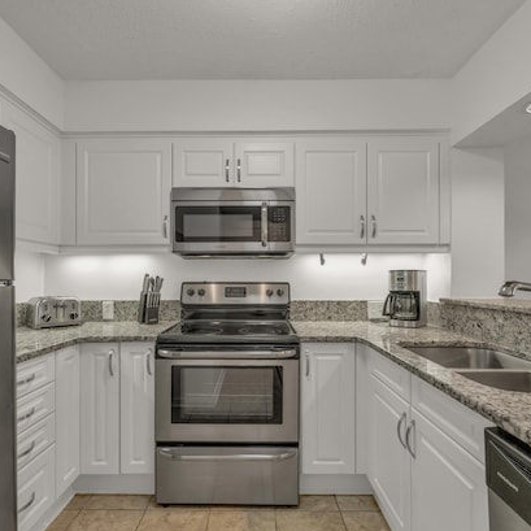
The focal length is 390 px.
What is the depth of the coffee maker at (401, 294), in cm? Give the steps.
Edges: (404, 269), (404, 327)
True span ≈ 36.7 cm
Apparent span = 327 - 269 = 58 px
Depth = focal length · true span / apparent span = 390 · 36.7 / 58 = 246.8 cm
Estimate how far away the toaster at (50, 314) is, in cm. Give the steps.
Edges: (25, 312), (81, 312)
True span ≈ 34.8 cm
Apparent span = 81 - 25 = 56 px
Depth = focal length · true span / apparent span = 390 · 34.8 / 56 = 242.4 cm
